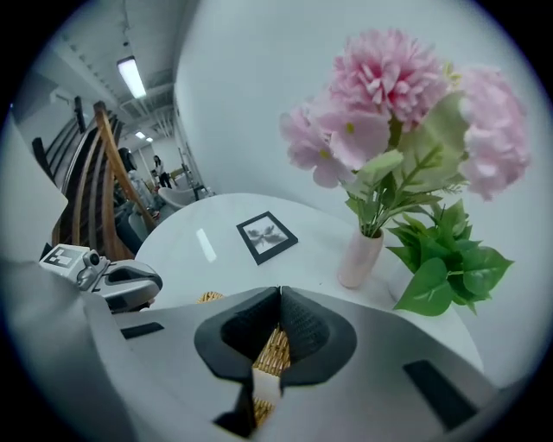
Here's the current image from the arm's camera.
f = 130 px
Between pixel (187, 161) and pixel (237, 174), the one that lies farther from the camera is pixel (187, 161).
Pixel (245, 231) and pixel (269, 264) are 0.129 metres apart.
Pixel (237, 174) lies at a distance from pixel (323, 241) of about 0.723 metres.
